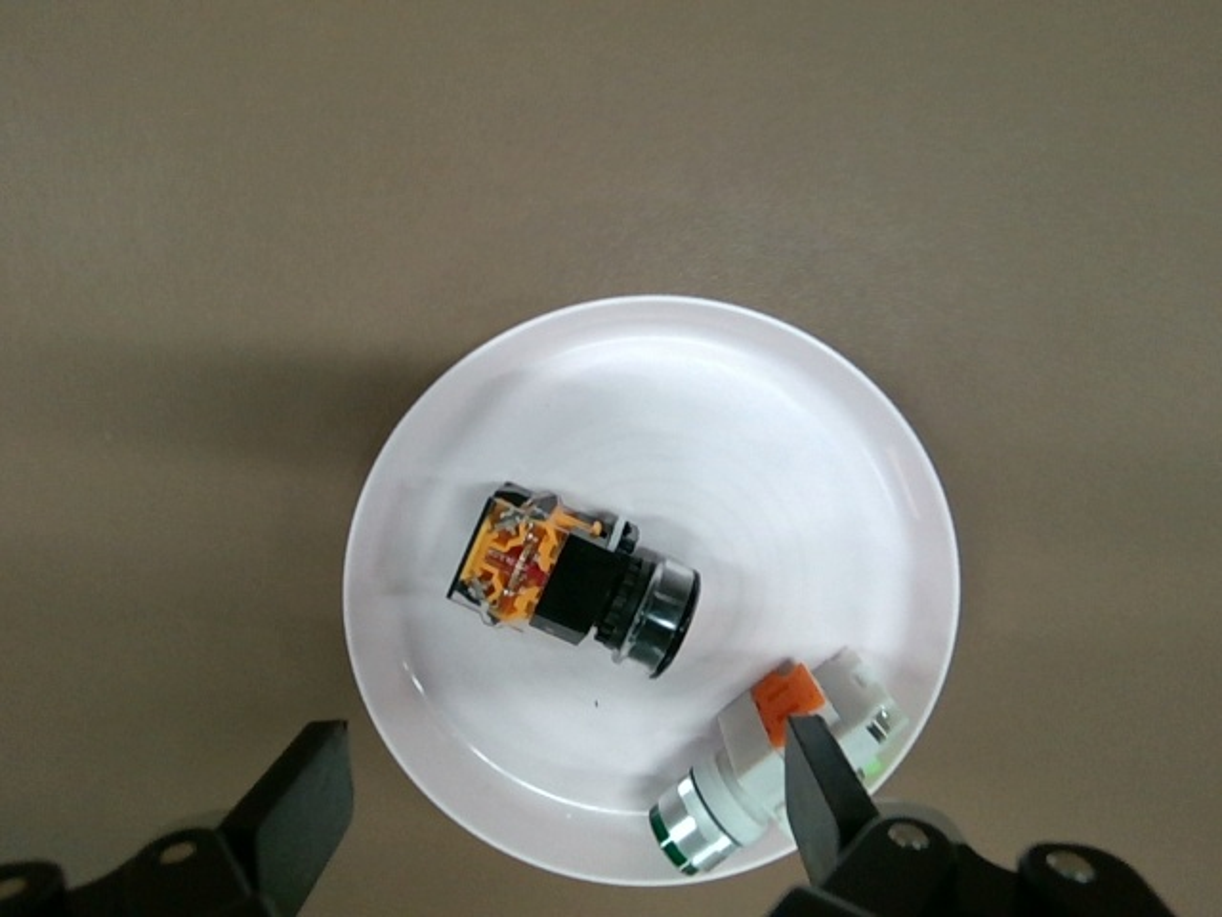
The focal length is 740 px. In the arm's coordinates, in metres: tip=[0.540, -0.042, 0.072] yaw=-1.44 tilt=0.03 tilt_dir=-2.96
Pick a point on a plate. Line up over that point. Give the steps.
Plate: pixel (697, 419)
Spot straight below the gripper: (575, 646)
Offset right in the image ~ 0.037 m
Offset up in the image ~ 0.063 m
Image right, in the arm's axes = (cos(yaw), sin(yaw)) = (cos(-1.44), sin(-1.44)) = (0.130, -0.991)
Image up, in the arm's axes = (-sin(yaw), cos(yaw)) = (0.991, 0.130)
Move = offset right * image right + offset up * image up = 0.037 * (0.130, -0.991) + 0.063 * (0.991, 0.130) = (0.067, -0.028) m
Target = tip + move = (0.540, -0.042) + (0.067, -0.028) = (0.607, -0.070) m
Length of the move = sqrt(0.067**2 + (-0.028)**2) = 0.073 m
Lined up already (within 0.02 m)? 0.073 >= 0.02, so no
